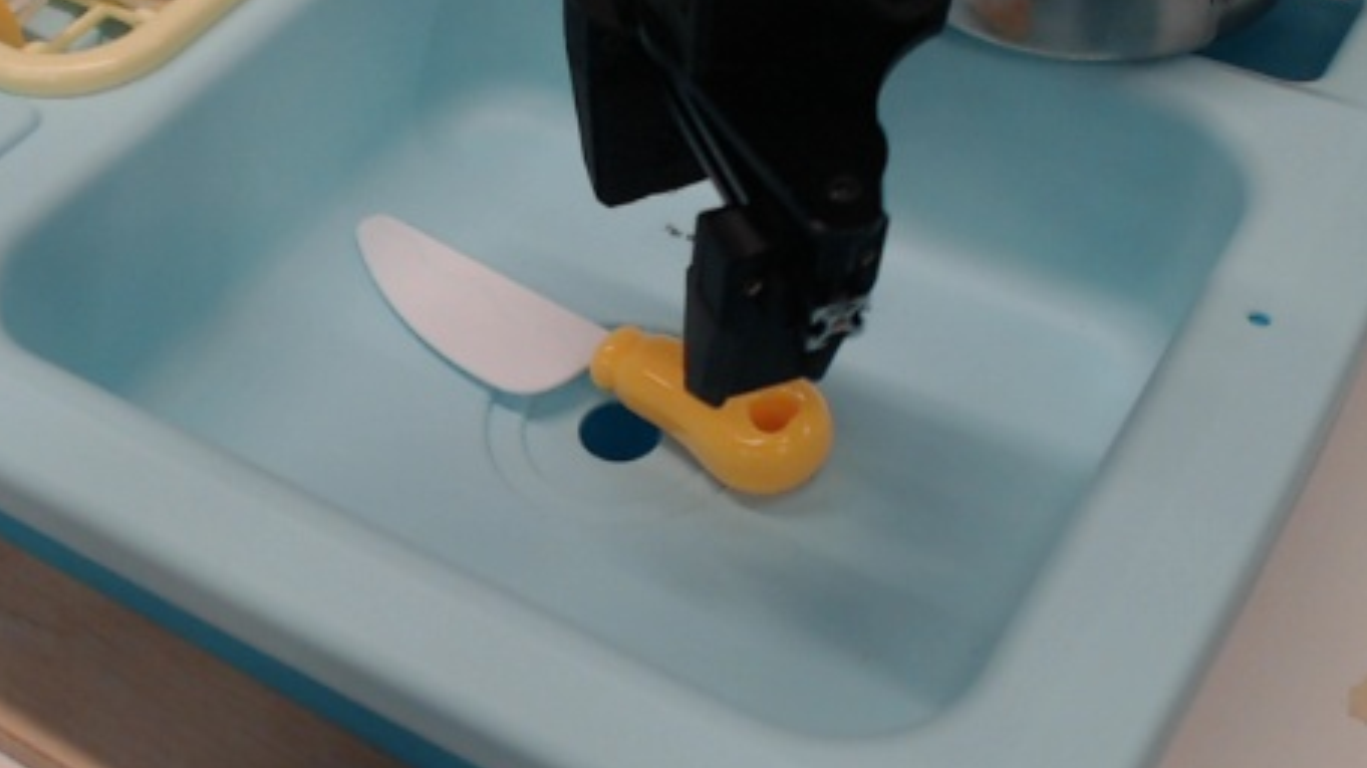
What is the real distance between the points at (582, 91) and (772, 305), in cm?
7.1
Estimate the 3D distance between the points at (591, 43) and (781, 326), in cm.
6.3
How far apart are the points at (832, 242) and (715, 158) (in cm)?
3.9
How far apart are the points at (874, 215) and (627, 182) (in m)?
0.099
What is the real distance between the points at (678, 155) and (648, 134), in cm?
1.0
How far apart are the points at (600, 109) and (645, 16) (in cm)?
4.8
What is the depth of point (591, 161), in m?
0.356
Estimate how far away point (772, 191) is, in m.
0.289
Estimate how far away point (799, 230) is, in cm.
28.5
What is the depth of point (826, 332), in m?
0.290
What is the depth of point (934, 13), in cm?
29.8
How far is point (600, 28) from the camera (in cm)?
33.1
